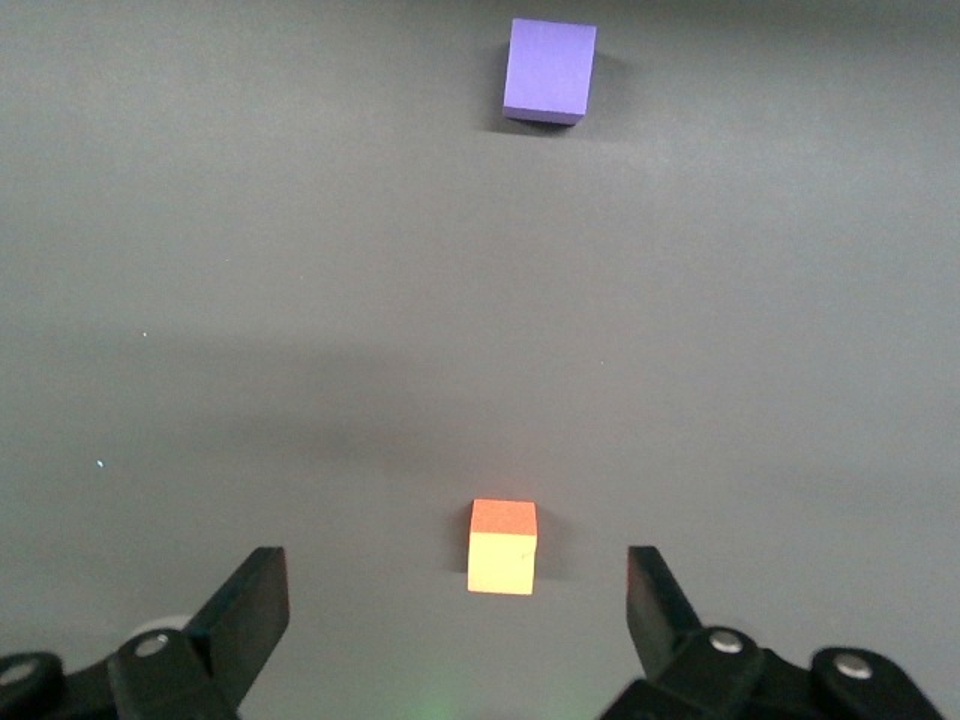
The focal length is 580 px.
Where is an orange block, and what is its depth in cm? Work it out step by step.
Location: (501, 548)
Opposite edges: (500, 592), (505, 500)
Apparent size = √((505 − 500)² + (592 − 500)²) = 92 px
Actual size ≈ 8.4 cm
Distance = focal length × actual size / apparent size = 580 × 8.4 / 92 = 53.0 cm
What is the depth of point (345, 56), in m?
0.470
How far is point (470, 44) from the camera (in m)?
0.464
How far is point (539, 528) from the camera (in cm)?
57.2
